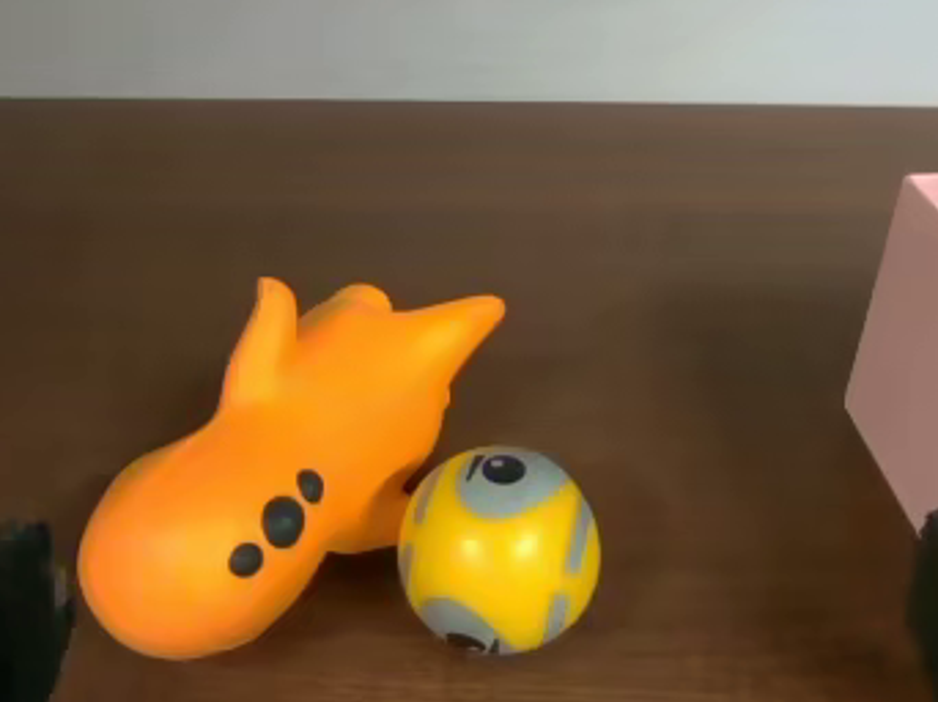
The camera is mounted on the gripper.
(1) To correct an aim that landed on the orange toy at (270, 492) when the yellow ball at (497, 547) was the target, which way in the image should it move, right or left?
a: left
b: right
Solution: b
(2) Which side of the orange toy at (270, 492), left or right from the camera's view, is farther from the yellow ball at (497, 547) for a hand to reach in?
a: right
b: left
Solution: b
